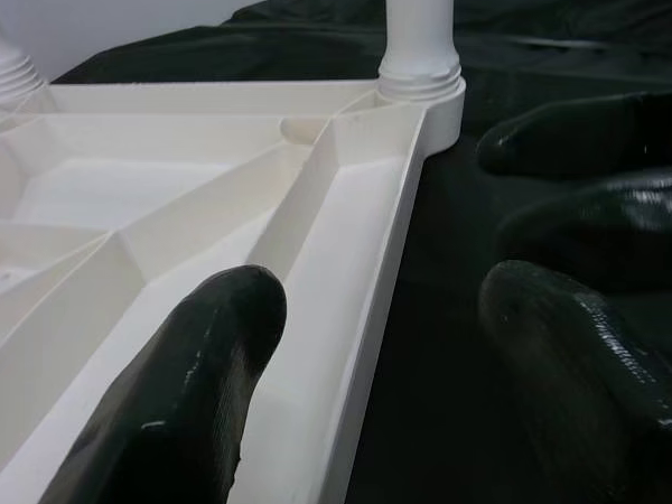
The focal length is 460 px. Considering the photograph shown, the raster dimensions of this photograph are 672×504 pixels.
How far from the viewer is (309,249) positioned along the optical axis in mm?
229

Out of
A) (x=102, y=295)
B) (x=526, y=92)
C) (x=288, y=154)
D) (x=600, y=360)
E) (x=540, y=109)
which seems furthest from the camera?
(x=526, y=92)

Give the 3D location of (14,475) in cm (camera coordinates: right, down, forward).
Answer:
(-10.8, 7.5, 15.3)

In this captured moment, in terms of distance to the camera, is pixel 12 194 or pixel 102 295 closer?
pixel 102 295

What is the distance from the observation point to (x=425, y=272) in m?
0.206

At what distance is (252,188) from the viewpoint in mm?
239

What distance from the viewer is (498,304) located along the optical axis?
0.092m

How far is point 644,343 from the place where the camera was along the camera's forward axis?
0.063m

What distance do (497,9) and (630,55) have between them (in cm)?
15.1

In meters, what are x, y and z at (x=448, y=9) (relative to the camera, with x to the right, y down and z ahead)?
(0.061, -0.132, 0.245)

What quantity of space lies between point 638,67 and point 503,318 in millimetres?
382

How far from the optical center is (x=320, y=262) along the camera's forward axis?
219 mm

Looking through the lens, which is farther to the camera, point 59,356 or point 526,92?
point 526,92

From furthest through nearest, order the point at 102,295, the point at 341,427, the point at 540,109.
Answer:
the point at 102,295
the point at 540,109
the point at 341,427

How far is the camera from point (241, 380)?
7.4 cm

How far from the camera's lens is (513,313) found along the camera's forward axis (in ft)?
0.282

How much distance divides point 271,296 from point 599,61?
407mm

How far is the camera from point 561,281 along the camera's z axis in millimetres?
79

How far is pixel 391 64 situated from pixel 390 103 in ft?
0.071

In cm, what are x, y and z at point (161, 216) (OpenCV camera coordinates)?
(-8.3, -1.7, 21.8)

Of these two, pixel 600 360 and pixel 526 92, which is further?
pixel 526 92

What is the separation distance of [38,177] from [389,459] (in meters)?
0.311

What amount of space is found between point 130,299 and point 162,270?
21mm
